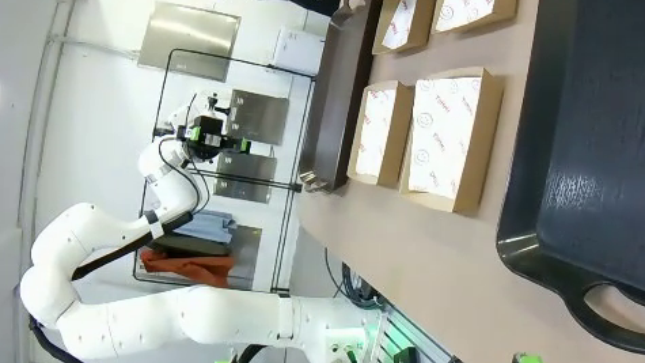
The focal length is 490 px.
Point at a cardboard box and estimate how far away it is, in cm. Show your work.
Location: (393, 142)
Edges: (371, 184), (392, 82)
Apparent size = √((392 - 371)² + (184 - 82)²) = 104 px
Real size ≈ 14.7 cm
Depth = focal length · real size / apparent size = 490 · 14.7 / 104 = 69.3 cm
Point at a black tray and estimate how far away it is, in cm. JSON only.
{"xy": [346, 56], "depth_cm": 88.8}
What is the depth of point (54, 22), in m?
3.12
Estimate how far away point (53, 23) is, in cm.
309.6
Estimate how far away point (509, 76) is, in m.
0.45
